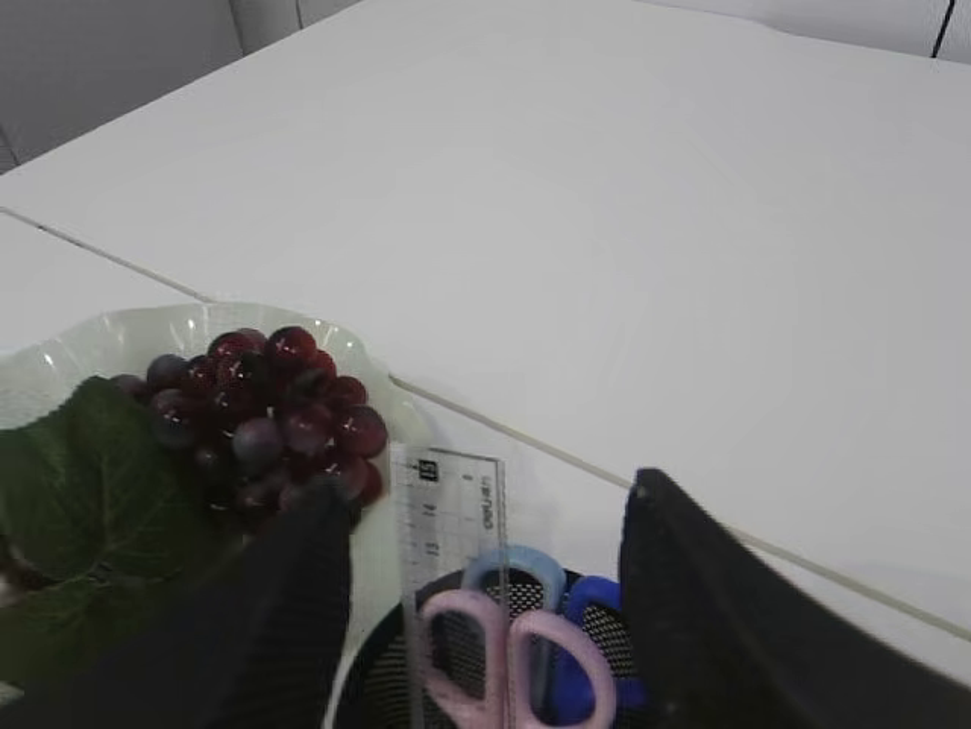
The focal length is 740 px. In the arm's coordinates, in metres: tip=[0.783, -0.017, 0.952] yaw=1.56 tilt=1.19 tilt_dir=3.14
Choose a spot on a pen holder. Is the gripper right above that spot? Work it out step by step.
Pen holder: at (387, 675)
Spot straight below the gripper: (485, 668)
Gap right in the picture ~ -0.024 m
Gap up in the picture ~ 0.002 m
Picture right, in the arm's axes = (cos(yaw), sin(yaw)) = (cos(1.56), sin(1.56)) = (0.011, 1.000)
Picture up, in the arm's axes = (-sin(yaw), cos(yaw)) = (-1.000, 0.011)
Move = gap right * picture right + gap up * picture up = -0.024 * (0.011, 1.000) + 0.002 * (-1.000, 0.011) = (-0.002, -0.024) m
Goal = tip + move = (0.783, -0.017) + (-0.002, -0.024) = (0.781, -0.041) m
Distance to move = sqrt((-0.002)**2 + (-0.024)**2) = 0.024 m
Lined up (within 0.02 m)? 0.024 >= 0.02, so no
